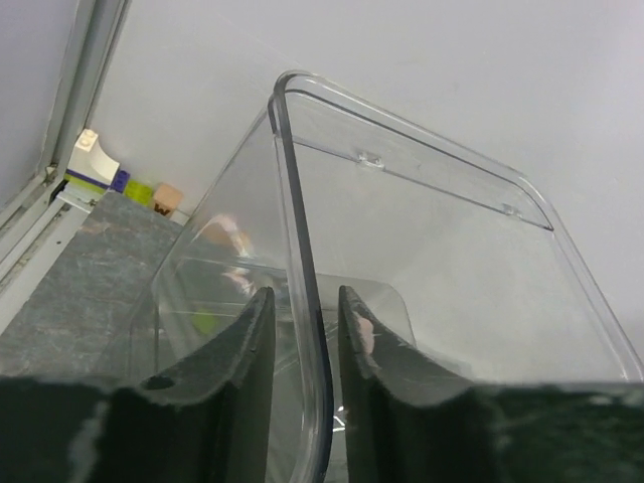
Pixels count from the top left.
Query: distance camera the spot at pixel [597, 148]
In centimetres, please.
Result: 44.7 cm
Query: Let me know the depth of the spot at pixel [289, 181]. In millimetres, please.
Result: 160 mm
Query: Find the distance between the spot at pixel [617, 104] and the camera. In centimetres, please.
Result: 41.3 cm
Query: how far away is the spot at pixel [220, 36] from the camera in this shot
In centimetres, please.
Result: 40.5 cm
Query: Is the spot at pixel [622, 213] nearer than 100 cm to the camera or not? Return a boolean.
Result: True
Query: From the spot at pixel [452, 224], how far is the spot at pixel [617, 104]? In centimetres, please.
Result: 25.9 cm
